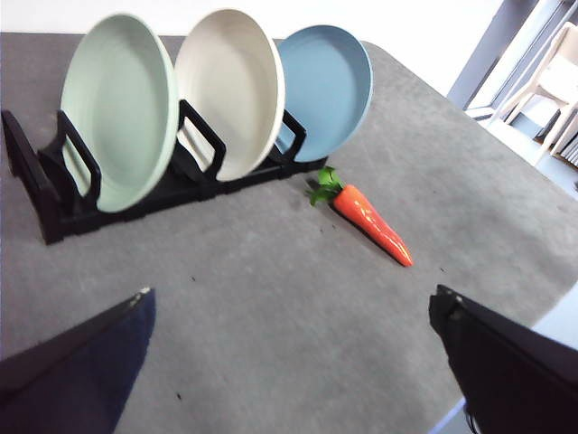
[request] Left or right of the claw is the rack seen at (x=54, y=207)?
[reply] Left
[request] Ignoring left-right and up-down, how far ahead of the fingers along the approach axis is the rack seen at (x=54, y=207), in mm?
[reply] 259 millimeters
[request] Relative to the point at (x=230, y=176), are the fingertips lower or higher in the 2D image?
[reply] Lower
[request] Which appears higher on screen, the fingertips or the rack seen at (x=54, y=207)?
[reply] The rack seen at (x=54, y=207)
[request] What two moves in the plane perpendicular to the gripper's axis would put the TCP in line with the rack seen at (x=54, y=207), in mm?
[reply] 231 millimeters to the left and 58 millimeters down
